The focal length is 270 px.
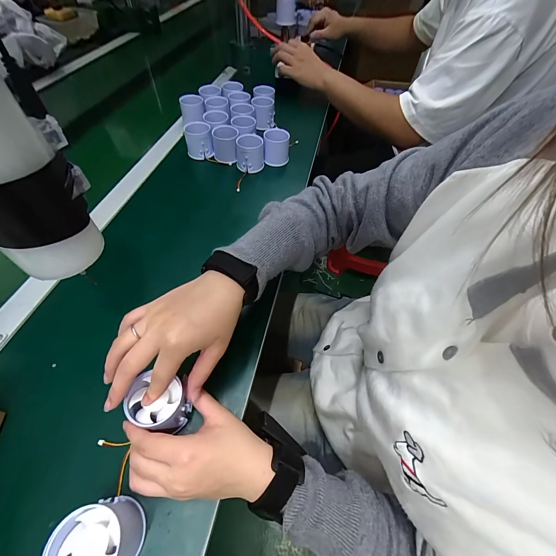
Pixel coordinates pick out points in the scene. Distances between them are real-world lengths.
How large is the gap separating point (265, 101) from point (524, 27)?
48.6 centimetres

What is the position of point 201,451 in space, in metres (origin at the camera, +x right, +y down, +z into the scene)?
(-0.064, 0.144, 0.229)

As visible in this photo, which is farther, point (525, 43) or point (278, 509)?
point (525, 43)

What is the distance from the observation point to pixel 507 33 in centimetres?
48.3

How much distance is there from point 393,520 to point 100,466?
0.938 feet

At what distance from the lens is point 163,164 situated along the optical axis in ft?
1.712

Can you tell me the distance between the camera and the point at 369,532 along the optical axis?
246mm

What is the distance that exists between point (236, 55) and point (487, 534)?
1.130 meters

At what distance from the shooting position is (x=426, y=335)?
232mm

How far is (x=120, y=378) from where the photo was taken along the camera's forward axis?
0.754 ft

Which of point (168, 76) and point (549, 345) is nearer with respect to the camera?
point (549, 345)

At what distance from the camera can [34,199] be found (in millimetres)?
160

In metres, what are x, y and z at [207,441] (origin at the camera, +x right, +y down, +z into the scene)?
(-0.061, 0.141, 0.238)

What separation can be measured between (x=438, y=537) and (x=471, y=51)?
719 mm

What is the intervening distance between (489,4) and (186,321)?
0.712m

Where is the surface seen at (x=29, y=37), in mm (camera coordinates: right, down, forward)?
(-663, -642, 733)

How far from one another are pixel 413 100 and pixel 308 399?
64.2 centimetres

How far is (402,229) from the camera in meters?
0.285

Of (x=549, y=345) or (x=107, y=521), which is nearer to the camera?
(x=549, y=345)

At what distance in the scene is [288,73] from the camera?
2.288ft

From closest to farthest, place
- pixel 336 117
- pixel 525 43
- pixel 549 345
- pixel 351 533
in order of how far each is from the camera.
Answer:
pixel 549 345
pixel 351 533
pixel 525 43
pixel 336 117

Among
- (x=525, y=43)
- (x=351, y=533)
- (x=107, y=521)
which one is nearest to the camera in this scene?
(x=107, y=521)

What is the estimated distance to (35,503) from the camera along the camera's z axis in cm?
24.8
